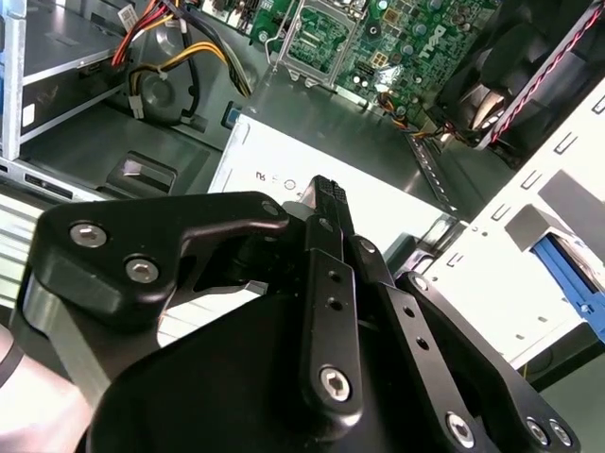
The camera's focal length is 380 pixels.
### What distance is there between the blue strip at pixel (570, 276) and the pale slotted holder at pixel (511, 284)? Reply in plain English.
Going straight from the blue strip at pixel (570, 276) to the pale slotted holder at pixel (511, 284) covers 0.137 metres.

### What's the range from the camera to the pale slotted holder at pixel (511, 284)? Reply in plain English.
In this image, the depth of the pale slotted holder at pixel (511, 284) is roughly 0.454 metres.

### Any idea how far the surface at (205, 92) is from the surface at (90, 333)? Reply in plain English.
The Euclidean distance from the surface at (205, 92) to the surface at (90, 333) measures 0.306 metres.

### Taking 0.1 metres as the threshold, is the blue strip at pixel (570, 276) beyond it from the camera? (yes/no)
yes

